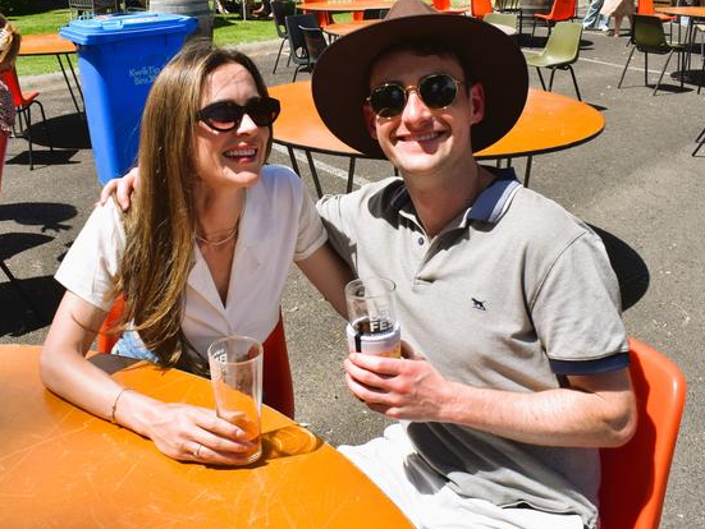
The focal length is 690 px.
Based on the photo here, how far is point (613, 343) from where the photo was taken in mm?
1432

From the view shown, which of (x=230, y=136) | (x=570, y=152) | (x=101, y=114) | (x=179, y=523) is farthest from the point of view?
(x=570, y=152)

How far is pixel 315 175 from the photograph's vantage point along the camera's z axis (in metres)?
5.01

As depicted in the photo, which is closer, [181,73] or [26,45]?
[181,73]

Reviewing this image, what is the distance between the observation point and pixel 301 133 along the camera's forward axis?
381 centimetres

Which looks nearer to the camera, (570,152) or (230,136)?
(230,136)

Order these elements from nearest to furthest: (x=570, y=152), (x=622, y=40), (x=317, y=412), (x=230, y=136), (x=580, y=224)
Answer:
1. (x=580, y=224)
2. (x=230, y=136)
3. (x=317, y=412)
4. (x=570, y=152)
5. (x=622, y=40)

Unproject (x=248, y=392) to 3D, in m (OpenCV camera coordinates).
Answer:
(-0.21, 0.26, 1.36)

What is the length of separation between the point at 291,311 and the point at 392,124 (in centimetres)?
262

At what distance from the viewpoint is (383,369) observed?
1330 millimetres

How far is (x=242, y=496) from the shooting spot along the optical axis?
4.24 ft

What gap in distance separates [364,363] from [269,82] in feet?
31.7

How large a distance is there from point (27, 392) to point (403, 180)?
1094 mm

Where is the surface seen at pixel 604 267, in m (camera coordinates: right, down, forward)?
(0.54, 0.01, 1.49)

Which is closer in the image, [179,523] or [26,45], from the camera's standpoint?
[179,523]

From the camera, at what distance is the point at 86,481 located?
4.37 feet

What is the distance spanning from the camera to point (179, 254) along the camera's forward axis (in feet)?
5.82

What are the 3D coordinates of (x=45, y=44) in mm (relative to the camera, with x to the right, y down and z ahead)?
(-3418, -2456, 7553)

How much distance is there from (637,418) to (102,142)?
5.63 m

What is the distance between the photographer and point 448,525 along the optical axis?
1.61 metres

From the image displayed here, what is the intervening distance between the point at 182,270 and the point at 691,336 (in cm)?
330

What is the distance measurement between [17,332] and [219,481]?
10.3 feet

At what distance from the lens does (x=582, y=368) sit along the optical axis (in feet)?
4.75
